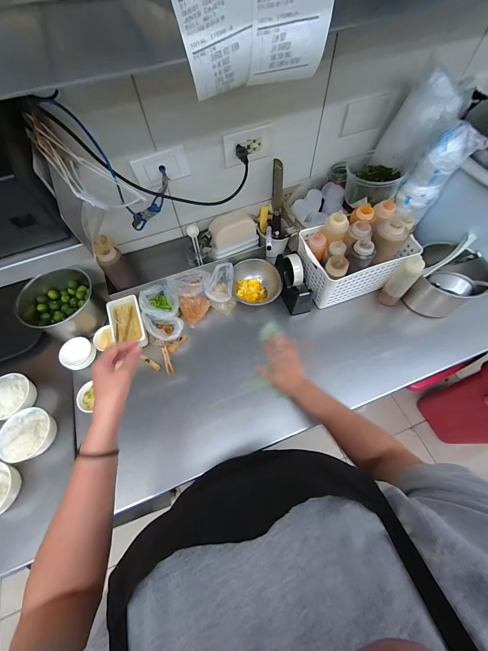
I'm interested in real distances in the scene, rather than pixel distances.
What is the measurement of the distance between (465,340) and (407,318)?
0.155m

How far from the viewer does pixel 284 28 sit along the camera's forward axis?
9.03 inches

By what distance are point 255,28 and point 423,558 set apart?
432 mm

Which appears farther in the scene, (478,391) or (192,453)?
(478,391)

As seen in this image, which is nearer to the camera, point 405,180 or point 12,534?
point 12,534

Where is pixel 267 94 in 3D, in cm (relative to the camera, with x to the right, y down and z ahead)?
(5.5, -53.4, 59.3)

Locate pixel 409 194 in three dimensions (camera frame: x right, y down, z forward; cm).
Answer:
(41.4, -32.9, 64.3)

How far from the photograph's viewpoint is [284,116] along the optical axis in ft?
2.059

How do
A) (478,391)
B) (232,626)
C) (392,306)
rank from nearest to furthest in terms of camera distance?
(232,626), (392,306), (478,391)

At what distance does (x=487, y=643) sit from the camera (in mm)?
134

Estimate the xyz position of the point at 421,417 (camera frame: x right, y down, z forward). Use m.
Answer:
(0.927, 0.482, 1.345)

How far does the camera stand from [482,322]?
0.690m

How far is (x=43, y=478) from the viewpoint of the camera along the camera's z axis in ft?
1.848

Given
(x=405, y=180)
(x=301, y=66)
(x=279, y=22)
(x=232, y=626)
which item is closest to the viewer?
(x=232, y=626)

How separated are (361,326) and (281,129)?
0.566 meters

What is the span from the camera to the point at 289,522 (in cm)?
22.1

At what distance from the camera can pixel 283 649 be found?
15.6 centimetres

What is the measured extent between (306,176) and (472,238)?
0.452 meters

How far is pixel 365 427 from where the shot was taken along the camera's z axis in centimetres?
43.7

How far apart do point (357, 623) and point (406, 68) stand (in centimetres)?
91.8

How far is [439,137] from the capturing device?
0.555 m

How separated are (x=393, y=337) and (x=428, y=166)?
43.4 centimetres
